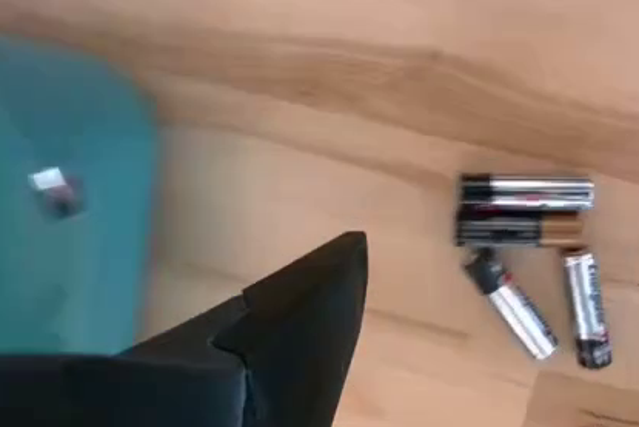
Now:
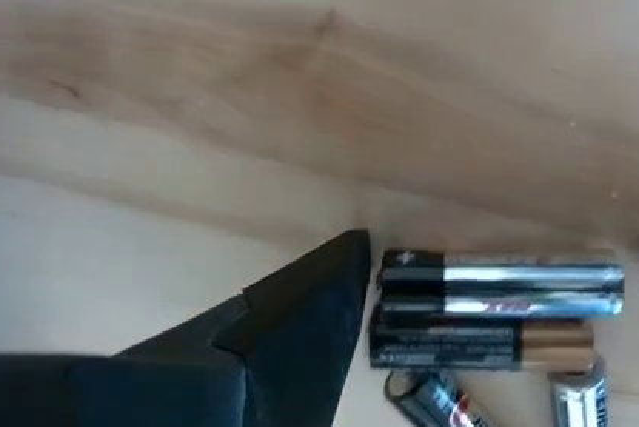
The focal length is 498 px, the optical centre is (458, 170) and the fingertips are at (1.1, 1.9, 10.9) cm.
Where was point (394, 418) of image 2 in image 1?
[465, 280]
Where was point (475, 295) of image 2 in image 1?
[509, 195]
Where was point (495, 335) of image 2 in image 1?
[524, 224]
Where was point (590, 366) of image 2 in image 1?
[581, 242]
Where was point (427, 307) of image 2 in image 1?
[482, 202]
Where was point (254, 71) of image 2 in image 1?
[399, 81]
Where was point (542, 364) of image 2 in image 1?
[554, 241]
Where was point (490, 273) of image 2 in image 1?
[517, 183]
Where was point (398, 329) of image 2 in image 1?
[467, 220]
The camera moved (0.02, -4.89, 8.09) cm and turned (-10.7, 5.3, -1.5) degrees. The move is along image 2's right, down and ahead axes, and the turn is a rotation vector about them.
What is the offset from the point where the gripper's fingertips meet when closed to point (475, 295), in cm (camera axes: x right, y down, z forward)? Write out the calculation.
Same point in image 1: (509, 195)
Lens distortion: small
Without the rotation = (509, 195) rotated by (10.7, -5.3, 1.5) degrees = (463, 102)
Shift in y = 102 - 295 = -193 px
Pixels from centre = 102 - 170 = -68 px
Depth = (focal length × move down - pixels from centre × move ahead) / shift = (498 × (-4.89) - (-68) × 8.09) / (-193) = (-2435.22 - (-550.12)) / (-193) = -1885.1 / (-193) = 9.8 cm
Right of the camera = (x - centre x) × depth / focal length = (475 - 458) × 9.8 / 498 = 0.3 cm
Down from the camera = (y - centre y) × depth / focal length = (295 - 170) × 9.8 / 498 = 2.5 cm
Offset = (right, down, depth) - fingertips = (0.3, 2.5, 9.8) - (1.1, 1.9, 10.9) = (-0.8, 0.6, -1.1) cm
Would closing now pinch that exact spot? yes
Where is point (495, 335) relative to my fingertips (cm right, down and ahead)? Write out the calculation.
Same point in image 1: (524, 224)
Lens distortion: small
Without the rotation = (524, 224) rotated by (10.7, -5.3, 1.5) degrees = (477, 132)
Shift in y = 132 - 335 = -203 px
Pixels from centre = 132 - 170 = -38 px
Depth = (focal length × move down - pixels from centre × move ahead) / shift = (498 × (-4.89) - (-38) × 8.09) / (-203) = (-2435.22 - (-307.42)) / (-203) = -2127.8 / (-203) = 10.5 cm
Right of the camera = (x - centre x) × depth / focal length = (495 - 458) × 10.5 / 498 = 0.8 cm
Down from the camera = (y - centre y) × depth / focal length = (335 - 170) × 10.5 / 498 = 3.5 cm
Offset = (right, down, depth) - fingertips = (0.8, 3.5, 10.5) - (1.1, 1.9, 10.9) = (-0.3, 1.6, -0.4) cm
Would closing now pinch that exact spot? maybe
